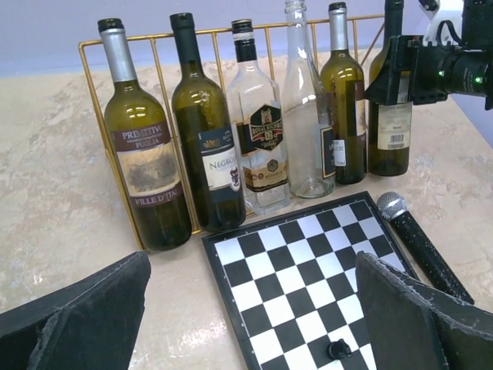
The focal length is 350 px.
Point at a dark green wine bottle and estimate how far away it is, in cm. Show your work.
Pixel: (341, 71)
Endpoints: (330, 95), (364, 90)
Size in the image = √((364 - 330)² + (95 - 90)²) = 34 px
Physical size ≈ 5.6 cm
Distance = focal length × physical size / size in the image = 350 × 5.6 / 34 = 57.6 cm
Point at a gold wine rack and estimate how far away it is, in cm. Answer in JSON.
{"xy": [353, 20], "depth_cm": 60.0}
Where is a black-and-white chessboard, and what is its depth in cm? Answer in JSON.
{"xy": [281, 259], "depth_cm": 53.7}
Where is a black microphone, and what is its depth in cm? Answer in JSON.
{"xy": [392, 205], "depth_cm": 61.5}
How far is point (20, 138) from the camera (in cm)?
55.5
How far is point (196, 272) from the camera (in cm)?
51.6
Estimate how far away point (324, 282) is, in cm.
53.6
